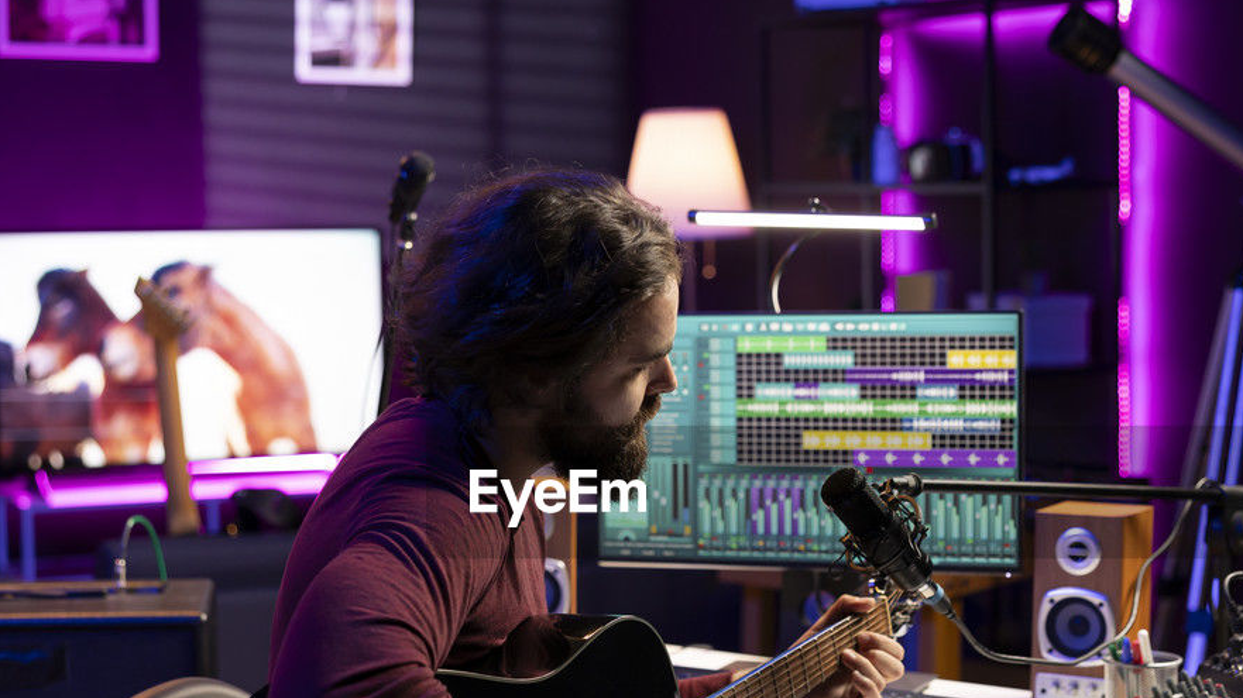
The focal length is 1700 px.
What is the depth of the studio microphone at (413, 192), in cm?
240.2
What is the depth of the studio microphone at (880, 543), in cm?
188.3
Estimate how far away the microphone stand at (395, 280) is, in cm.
241.6
